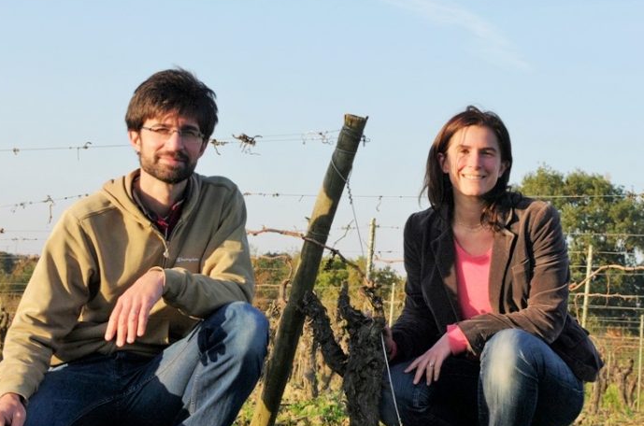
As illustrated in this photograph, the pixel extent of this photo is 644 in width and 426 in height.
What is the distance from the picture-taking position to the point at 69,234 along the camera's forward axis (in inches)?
153

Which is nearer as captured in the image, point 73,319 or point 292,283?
point 73,319

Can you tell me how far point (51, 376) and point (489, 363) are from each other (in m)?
1.61

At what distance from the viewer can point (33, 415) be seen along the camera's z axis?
12.1ft

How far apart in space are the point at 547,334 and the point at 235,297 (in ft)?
3.93

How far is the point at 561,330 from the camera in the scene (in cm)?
405

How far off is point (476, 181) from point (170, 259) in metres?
1.24

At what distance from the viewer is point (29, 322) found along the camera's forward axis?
3.78 meters

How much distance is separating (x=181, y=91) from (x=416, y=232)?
120 cm

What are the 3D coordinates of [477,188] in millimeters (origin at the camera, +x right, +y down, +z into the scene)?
(621, -99, 4158)

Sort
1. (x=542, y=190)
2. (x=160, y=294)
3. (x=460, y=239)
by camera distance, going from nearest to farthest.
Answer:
(x=160, y=294) < (x=460, y=239) < (x=542, y=190)

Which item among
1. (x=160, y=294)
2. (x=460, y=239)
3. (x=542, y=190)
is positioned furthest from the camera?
(x=542, y=190)

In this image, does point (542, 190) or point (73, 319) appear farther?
point (542, 190)

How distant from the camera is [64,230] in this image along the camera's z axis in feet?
12.8

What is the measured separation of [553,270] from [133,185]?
66.0 inches

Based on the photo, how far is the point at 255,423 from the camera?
4694mm

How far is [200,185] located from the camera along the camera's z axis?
13.5ft

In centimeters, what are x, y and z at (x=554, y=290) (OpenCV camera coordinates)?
(90, 30, 403)

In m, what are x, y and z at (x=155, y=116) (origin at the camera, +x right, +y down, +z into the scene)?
(-0.62, -0.36, 3.89)

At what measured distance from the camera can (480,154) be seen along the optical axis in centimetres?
417

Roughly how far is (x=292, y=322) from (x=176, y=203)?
34.9 inches

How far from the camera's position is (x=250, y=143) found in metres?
6.81
